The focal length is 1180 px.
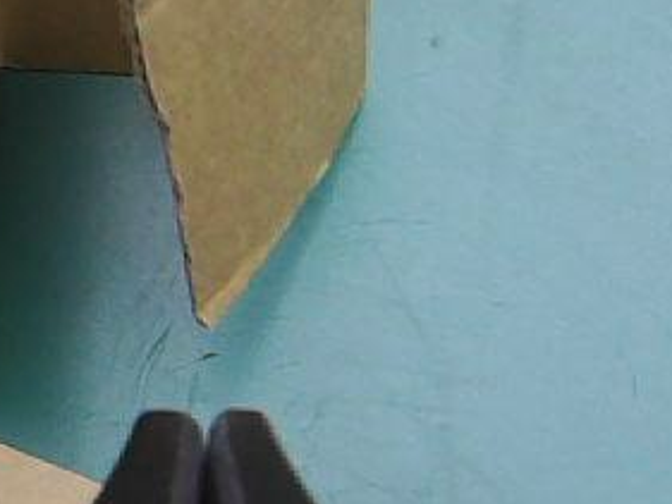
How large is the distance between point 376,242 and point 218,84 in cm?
8.4

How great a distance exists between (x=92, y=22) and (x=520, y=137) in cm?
11.7

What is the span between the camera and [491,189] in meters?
0.311

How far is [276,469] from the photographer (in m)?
0.105

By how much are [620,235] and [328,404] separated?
0.279 ft

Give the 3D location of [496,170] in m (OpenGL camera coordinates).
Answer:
(0.041, 0.021, -0.313)

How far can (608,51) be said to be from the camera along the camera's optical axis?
0.326 m

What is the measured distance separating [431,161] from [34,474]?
12.8 cm

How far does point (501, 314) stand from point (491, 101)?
5.9cm

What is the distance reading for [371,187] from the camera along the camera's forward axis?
1.018 ft

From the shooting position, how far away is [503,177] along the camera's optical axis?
0.312m

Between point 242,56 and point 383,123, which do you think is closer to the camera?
point 242,56

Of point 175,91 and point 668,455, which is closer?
point 175,91

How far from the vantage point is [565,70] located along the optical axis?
12.74 inches

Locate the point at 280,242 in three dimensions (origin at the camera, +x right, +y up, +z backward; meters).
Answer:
(-0.014, 0.002, -0.304)

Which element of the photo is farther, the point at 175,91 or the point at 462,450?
the point at 462,450

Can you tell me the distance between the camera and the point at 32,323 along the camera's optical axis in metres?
0.295

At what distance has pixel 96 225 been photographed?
0.305m

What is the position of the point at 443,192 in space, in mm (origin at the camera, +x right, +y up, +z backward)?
(27, 16, -311)

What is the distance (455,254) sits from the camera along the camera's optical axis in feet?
1.000

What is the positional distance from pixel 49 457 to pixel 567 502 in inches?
4.80
